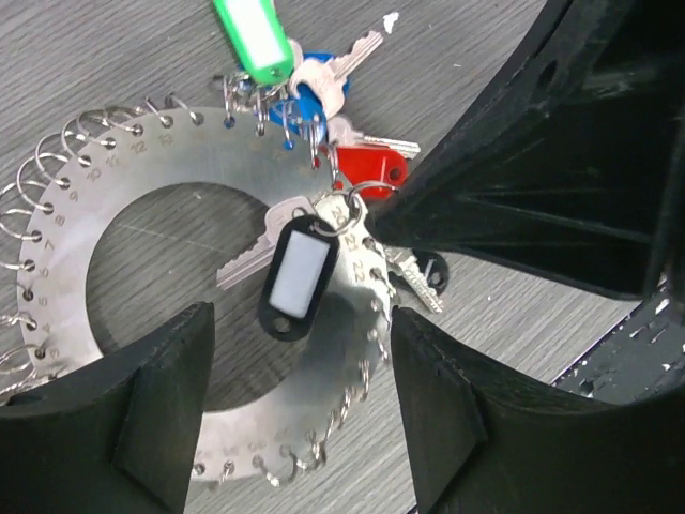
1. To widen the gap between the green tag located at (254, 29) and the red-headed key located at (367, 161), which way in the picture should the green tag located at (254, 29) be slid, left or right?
Left
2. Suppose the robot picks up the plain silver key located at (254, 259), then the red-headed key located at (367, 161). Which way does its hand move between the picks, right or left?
Right
